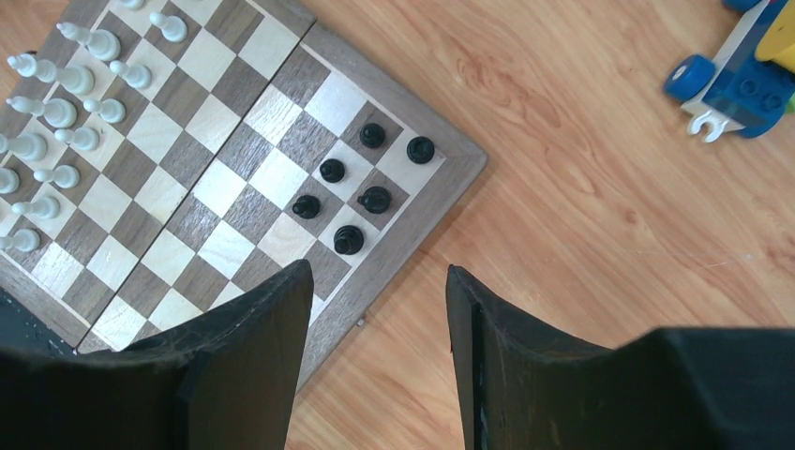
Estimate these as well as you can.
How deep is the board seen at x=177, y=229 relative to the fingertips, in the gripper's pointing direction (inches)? 3.6in
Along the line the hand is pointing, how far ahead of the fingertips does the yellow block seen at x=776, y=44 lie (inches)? 4.7in
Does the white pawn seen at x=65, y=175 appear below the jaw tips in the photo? no
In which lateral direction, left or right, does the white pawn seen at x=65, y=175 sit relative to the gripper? left
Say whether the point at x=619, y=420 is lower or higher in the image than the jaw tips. lower
